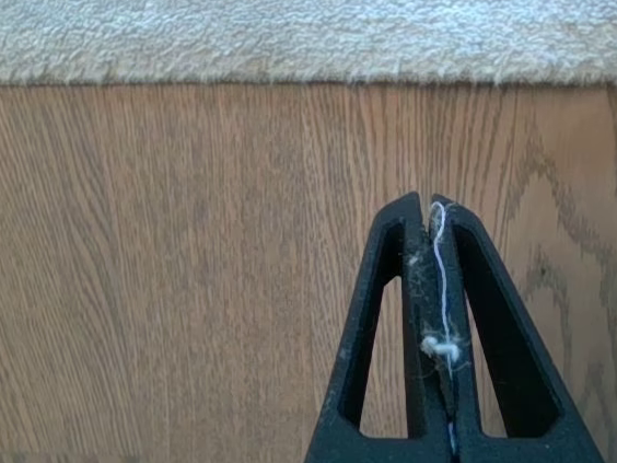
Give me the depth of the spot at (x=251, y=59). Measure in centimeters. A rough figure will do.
Roughly 42 centimeters from the viewpoint.
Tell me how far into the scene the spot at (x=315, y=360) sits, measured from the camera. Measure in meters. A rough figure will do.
Roughly 0.51 meters.
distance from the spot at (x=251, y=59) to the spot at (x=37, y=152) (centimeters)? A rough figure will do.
Close to 15 centimeters.
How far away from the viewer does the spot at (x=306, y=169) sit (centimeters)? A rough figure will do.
Looks like 45 centimeters.
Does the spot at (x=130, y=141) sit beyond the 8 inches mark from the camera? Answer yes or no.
yes
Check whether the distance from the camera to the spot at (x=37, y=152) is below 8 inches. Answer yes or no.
no
